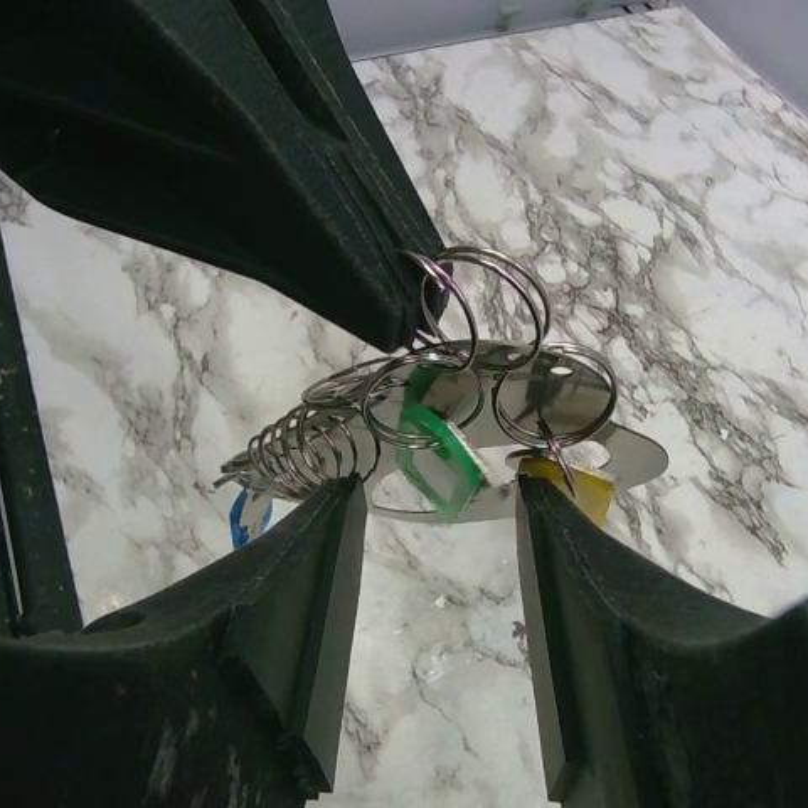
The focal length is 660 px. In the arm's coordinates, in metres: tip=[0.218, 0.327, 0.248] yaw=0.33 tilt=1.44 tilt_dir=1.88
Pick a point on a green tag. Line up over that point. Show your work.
Green tag: at (445, 472)
Going straight down, the gripper lands at: (437, 495)
Error right in the image ~ 0.001 m
Error up in the image ~ 0.002 m
Image right, in the arm's axes = (cos(yaw), sin(yaw)) = (cos(0.33), sin(0.33)) = (0.946, 0.324)
Image up, in the arm's axes = (-sin(yaw), cos(yaw)) = (-0.324, 0.946)
Move = error right * image right + error up * image up = 0.001 * (0.946, 0.324) + 0.002 * (-0.324, 0.946) = (0.000, 0.002) m
Target = tip + move = (0.218, 0.327) + (0.000, 0.002) = (0.218, 0.329) m
Length of the move = sqrt(0.000**2 + 0.002**2) = 0.002 m
Lined up before moving (within 0.02 m)? 0.002 < 0.02, so yes
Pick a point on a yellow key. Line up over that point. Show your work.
Yellow key: at (595, 489)
Going straight down, the gripper lands at: (437, 495)
Error right in the image ~ 0.037 m
Error up in the image ~ 0.002 m
Image right, in the arm's axes = (cos(yaw), sin(yaw)) = (cos(0.33), sin(0.33)) = (0.946, 0.324)
Image up, in the arm's axes = (-sin(yaw), cos(yaw)) = (-0.324, 0.946)
Move = error right * image right + error up * image up = 0.037 * (0.946, 0.324) + 0.002 * (-0.324, 0.946) = (0.034, 0.014) m
Target = tip + move = (0.218, 0.327) + (0.034, 0.014) = (0.252, 0.341) m
Length of the move = sqrt(0.034**2 + 0.014**2) = 0.037 m
Lined up before moving (within 0.02 m)? 0.037 >= 0.02, so no
